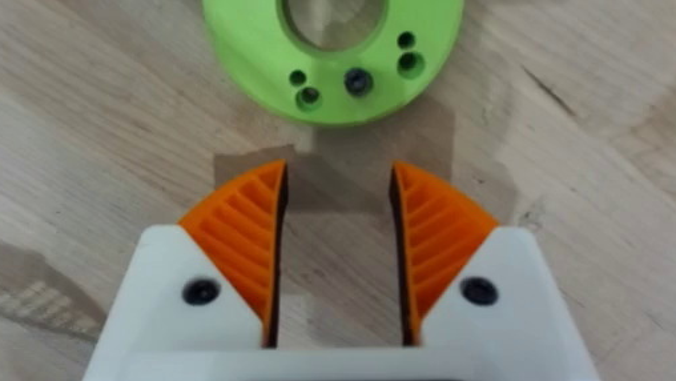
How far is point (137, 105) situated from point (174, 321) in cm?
11.6

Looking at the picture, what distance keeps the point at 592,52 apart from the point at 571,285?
0.108 meters

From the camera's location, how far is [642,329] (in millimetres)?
243

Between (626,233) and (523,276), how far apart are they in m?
0.127

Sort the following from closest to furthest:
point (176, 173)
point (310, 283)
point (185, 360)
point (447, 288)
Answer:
1. point (185, 360)
2. point (447, 288)
3. point (176, 173)
4. point (310, 283)

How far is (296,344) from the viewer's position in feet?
0.818

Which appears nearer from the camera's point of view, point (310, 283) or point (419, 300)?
point (419, 300)

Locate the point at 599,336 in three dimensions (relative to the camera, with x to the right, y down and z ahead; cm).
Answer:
(12.8, 7.1, 24.5)

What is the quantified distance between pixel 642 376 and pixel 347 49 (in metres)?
0.224

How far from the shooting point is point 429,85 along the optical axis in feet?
0.632

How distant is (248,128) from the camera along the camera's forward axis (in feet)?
0.658

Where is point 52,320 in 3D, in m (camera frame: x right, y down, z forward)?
(-0.143, 0.065, 0.244)

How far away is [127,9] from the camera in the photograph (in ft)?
0.594

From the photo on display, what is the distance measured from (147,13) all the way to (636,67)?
190mm

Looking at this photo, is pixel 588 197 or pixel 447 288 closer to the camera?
pixel 447 288

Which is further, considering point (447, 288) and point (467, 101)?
point (467, 101)

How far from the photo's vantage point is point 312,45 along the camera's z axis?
0.609 ft

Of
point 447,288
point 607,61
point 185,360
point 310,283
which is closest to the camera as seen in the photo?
point 185,360

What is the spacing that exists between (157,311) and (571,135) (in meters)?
0.171

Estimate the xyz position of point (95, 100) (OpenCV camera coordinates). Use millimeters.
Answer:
(-100, -37, 196)

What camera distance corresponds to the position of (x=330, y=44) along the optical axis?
185mm

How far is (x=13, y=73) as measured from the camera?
0.628ft

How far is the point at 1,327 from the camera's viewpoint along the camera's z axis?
247 mm
